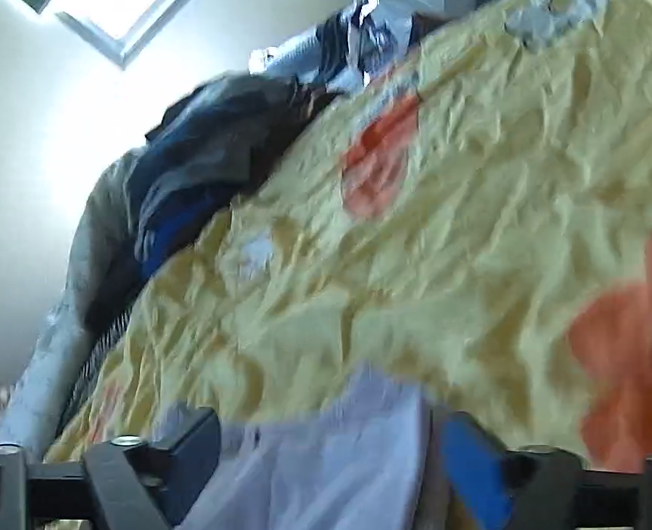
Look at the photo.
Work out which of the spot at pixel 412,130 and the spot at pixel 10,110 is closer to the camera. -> the spot at pixel 412,130
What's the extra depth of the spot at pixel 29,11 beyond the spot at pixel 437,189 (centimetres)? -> 141.6 cm
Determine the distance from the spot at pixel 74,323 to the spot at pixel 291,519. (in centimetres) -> 87.8 cm
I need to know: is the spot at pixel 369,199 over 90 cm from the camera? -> no
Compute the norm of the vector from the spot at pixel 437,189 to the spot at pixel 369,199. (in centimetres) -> 6.9 cm
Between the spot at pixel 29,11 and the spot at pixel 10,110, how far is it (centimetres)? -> 38.0 cm
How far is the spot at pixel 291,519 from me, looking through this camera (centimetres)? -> 22.8 cm
